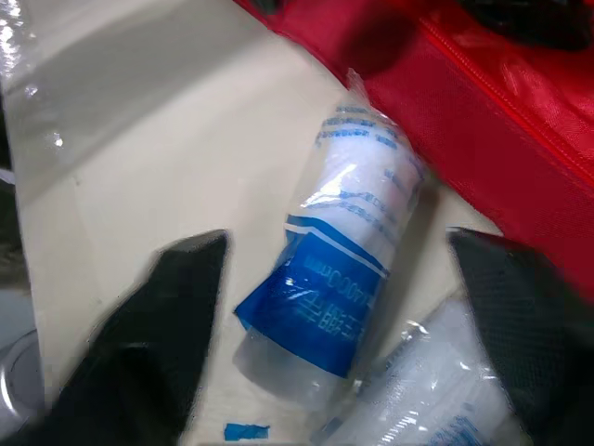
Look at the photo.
Please report the distance between the lens and the spot at column 375, row 88. (Unit: millimetres)
Approximately 144mm.
The spot at column 574, row 88 to the spot at column 55, row 246, how far (millimetres)?
It's about 215mm.
What's the depth to the spot at column 574, row 88 (millimetres)?
Around 123mm.
Is the spot at column 55, row 246 out past 80mm from the camera?
Yep.
Between the spot at column 88, row 357 and the spot at column 341, row 289, how much farther out is the latter (millimetres)?
41mm more distance.
